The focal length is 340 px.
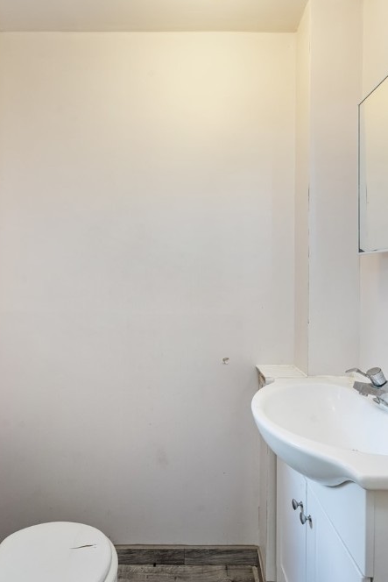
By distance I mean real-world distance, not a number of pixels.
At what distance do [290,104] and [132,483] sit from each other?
5.92ft

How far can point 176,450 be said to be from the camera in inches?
59.0

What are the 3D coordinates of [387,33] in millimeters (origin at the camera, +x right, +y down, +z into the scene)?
(655, -871, 1140)

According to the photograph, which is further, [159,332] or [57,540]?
[159,332]

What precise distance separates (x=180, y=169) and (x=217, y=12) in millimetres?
612

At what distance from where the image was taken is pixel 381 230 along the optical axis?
1.11 metres

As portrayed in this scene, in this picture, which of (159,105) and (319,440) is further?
(159,105)

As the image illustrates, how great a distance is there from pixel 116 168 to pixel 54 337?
0.80 meters

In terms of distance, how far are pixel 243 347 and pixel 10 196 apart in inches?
48.4

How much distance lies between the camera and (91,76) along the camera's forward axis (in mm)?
1448

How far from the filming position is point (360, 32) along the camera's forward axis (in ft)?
4.26

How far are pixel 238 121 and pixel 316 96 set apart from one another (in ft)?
1.05

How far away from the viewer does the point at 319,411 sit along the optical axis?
1128mm

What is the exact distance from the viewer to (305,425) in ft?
3.58

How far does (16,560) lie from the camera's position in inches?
40.9

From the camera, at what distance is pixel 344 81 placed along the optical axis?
1.30 m

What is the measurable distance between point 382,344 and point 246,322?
20.7 inches

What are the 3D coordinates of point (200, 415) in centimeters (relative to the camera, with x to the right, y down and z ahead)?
(3, 55, 150)

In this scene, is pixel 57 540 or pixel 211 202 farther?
pixel 211 202

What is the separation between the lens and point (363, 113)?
1190 millimetres

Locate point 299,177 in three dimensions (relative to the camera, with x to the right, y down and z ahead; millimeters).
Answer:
(446, -482, 1430)
